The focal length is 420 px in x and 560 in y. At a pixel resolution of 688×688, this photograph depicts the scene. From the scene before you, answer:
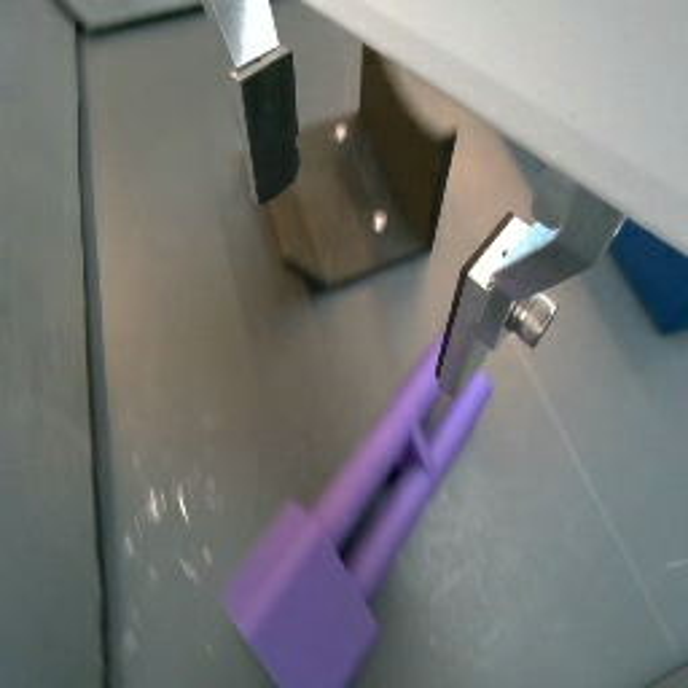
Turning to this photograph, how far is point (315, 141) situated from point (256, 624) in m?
0.263

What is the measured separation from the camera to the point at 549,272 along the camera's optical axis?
9.7cm

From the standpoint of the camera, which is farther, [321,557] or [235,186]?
[235,186]

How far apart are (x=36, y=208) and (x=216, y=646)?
0.231 m

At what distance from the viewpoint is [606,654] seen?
7.61 inches

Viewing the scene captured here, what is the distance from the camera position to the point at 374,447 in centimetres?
18.9

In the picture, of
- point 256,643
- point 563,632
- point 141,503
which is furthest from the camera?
point 141,503

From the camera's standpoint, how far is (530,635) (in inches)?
7.73

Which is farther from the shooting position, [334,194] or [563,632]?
[334,194]

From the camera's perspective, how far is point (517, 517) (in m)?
0.219

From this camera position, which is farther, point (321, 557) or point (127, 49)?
point (127, 49)

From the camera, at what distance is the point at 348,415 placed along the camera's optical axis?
9.51 inches

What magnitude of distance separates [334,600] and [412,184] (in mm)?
200

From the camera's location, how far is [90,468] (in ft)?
0.709

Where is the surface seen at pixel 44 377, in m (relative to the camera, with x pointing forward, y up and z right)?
(0.221, -0.013, -0.155)

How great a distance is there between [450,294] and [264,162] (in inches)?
6.47

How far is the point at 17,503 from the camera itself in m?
0.187

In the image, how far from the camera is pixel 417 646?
7.66 inches

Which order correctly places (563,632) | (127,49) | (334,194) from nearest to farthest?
(563,632), (334,194), (127,49)

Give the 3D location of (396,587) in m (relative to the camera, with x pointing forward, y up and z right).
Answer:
(0.205, -0.090, 0.030)

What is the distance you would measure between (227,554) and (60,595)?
0.072 m

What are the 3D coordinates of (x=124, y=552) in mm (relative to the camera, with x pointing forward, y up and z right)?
(211, -79, -107)

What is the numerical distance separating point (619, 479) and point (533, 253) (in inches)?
7.20
